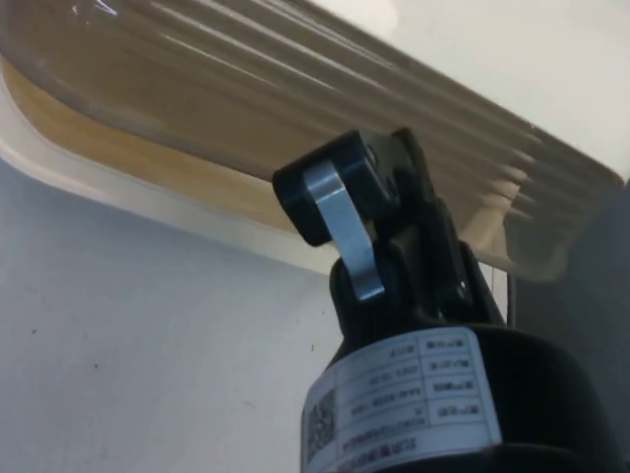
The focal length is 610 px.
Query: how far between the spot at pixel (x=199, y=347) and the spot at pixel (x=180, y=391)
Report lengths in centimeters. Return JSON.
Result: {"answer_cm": 5}
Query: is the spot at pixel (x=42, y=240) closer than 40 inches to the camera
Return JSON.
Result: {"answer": true}
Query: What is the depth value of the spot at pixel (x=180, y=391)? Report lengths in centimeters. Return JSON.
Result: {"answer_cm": 55}
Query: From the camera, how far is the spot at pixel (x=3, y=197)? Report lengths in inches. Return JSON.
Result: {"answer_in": 18}
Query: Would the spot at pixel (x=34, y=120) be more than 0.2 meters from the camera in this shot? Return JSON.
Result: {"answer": true}
